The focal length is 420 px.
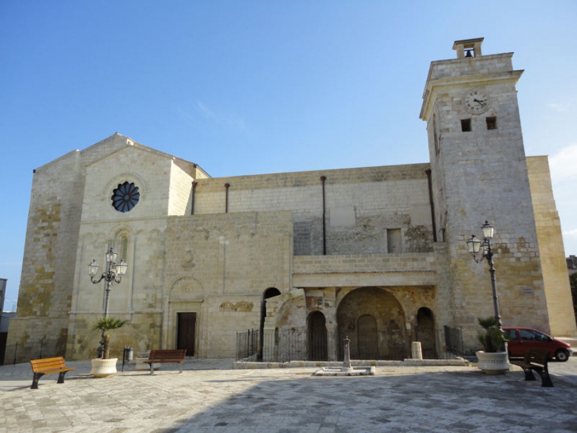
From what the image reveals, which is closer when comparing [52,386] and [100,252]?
[52,386]

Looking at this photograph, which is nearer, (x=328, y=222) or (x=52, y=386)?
(x=52, y=386)

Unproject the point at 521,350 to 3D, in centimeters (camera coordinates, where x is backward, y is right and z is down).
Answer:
(-1497, 825, 474)

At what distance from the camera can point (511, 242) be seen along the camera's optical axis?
58.4 ft

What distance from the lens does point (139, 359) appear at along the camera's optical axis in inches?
597

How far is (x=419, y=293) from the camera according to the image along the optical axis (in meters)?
19.5

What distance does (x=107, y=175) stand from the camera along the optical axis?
23.1 m

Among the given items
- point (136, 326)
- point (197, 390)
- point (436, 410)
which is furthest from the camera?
point (136, 326)

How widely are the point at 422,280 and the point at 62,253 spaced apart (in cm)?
2023

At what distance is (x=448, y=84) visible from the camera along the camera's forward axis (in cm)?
1969

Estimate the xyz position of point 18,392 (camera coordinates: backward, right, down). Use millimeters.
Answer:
(-11234, -7165, 4686)

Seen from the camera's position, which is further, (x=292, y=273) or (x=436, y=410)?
(x=292, y=273)

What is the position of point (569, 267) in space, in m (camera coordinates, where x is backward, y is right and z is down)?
(-38.62, 25.69, 4.69)

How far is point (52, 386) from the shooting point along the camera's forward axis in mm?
12102

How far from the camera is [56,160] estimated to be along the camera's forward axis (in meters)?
26.5

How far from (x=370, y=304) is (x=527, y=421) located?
14.3 meters

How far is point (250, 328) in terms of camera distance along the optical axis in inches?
767

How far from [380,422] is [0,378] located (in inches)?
558

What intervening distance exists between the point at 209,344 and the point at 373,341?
797 centimetres

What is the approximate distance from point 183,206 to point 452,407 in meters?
18.5

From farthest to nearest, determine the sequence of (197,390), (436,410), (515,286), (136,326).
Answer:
1. (136,326)
2. (515,286)
3. (197,390)
4. (436,410)

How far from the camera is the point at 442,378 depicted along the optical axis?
11375 millimetres

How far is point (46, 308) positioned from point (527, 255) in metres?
25.1
